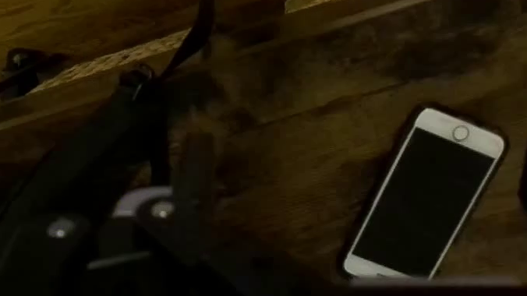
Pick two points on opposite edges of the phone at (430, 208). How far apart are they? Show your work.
True span ≈ 6.8 cm
Edges: (378, 182), (463, 225)
Apparent span = √((463 - 378)² + (225 - 182)²) = 95 px
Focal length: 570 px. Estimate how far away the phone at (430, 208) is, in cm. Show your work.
Distance = focal length × true span / apparent span = 570 × 6.8 / 95 = 40.8 cm
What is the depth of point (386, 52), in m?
0.381
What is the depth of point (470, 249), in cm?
41.9
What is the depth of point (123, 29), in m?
1.154
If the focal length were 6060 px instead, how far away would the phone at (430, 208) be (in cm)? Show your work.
Distance = focal length × true span / apparent span = 6060 × 6.8 / 95 = 433.8 cm
